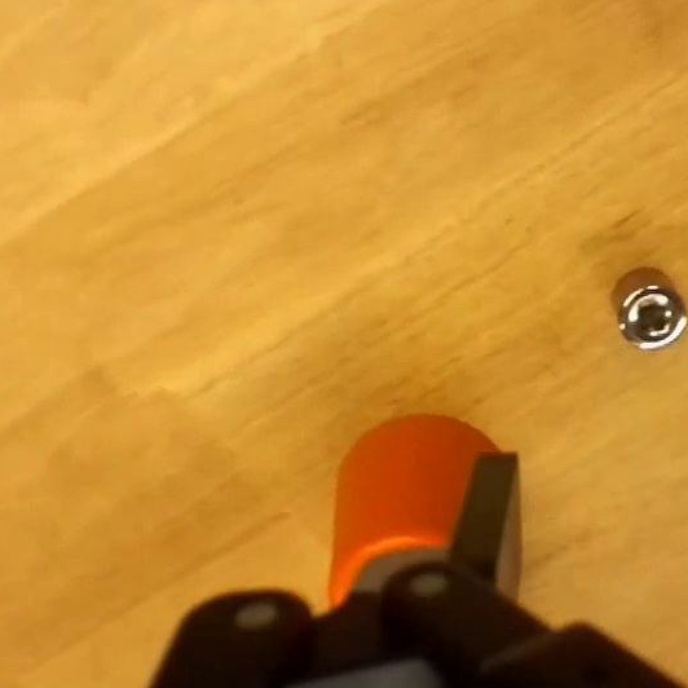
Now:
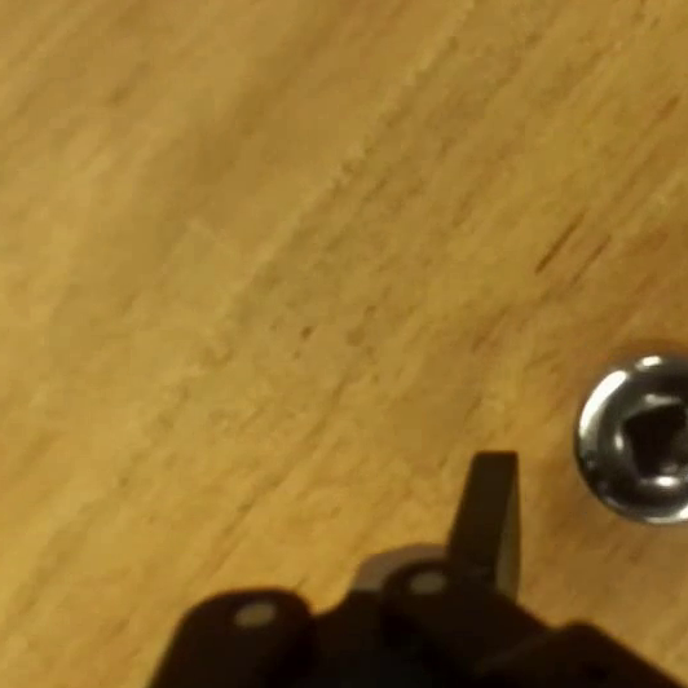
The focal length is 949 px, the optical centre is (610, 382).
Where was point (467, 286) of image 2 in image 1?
[584, 223]
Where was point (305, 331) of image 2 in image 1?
[507, 220]
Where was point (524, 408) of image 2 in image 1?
[591, 281]
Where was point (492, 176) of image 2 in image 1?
[610, 180]
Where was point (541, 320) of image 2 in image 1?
[611, 246]
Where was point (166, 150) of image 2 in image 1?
[471, 123]
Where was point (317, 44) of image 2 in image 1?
[554, 99]
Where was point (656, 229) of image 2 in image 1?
[671, 223]
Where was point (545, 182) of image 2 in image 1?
[631, 190]
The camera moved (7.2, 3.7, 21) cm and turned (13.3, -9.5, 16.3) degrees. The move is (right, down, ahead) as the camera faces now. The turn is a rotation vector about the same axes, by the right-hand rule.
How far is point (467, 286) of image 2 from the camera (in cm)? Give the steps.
In image 1: (584, 223)
Lens distortion: small
Corrected for the turn = (584, 223) rotated by (-13.3, 9.5, -16.3) degrees = (728, 433)
Disparity in x = 728 - 467 = 261 px
Pixels from centre = 728 - 610 = 118 px
Depth = (focal length * move right - pixels from centre * move ahead) / disparity = (949 * 7.2 - 118 * 21) / 261 = (6832.8 - 2478) / 261 = 4354.8 / 261 = 16.7 cm
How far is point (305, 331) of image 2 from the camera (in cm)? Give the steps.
In image 1: (507, 220)
Lens distortion: small
Corrected for the turn = (507, 220) rotated by (-13.3, 9.5, -16.3) degrees = (654, 452)
Disparity in x = 654 - 305 = 349 px
Pixels from centre = 654 - 610 = 44 px
Depth = (focal length * move right - pixels from centre * move ahead) / disparity = (949 * 7.2 - 44 * 21) / 349 = (6832.8 - 924) / 349 = 5908.8 / 349 = 16.9 cm
